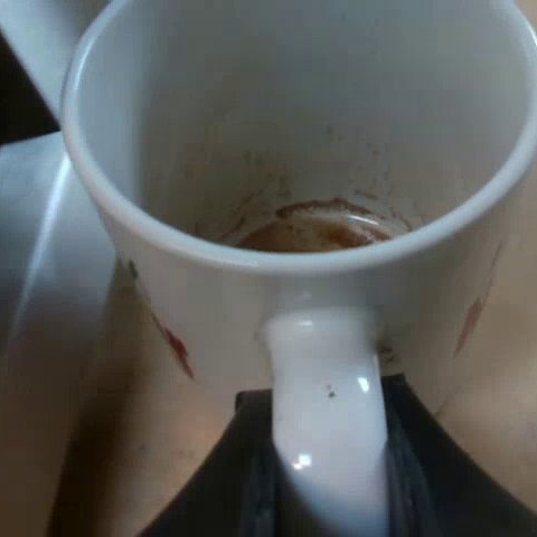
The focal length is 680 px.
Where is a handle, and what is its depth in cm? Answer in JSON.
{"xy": [328, 403], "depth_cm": 9.6}
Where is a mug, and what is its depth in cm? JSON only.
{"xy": [214, 114], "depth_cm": 15.9}
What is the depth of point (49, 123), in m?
0.188
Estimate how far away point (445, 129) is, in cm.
15.5
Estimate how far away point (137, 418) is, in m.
0.198
